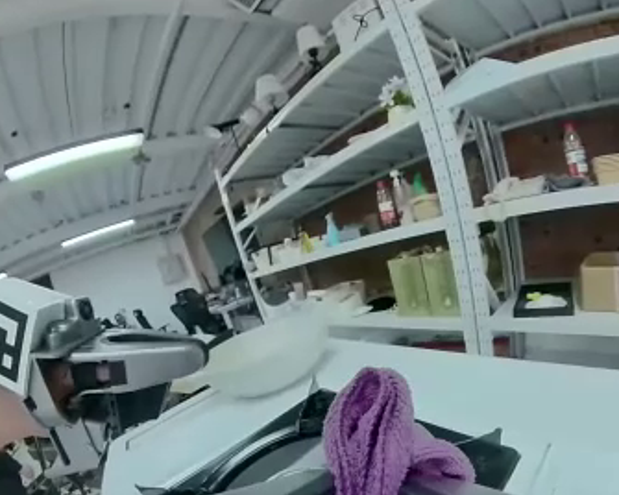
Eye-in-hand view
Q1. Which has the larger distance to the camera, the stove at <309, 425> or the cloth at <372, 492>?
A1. stove

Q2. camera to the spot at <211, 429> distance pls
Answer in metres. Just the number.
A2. 0.429

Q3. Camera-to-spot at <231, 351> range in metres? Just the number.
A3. 0.663

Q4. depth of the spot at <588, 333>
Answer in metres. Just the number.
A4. 0.607

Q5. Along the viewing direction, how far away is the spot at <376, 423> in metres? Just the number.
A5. 0.081

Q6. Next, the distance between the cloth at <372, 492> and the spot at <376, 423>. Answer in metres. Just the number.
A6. 0.024

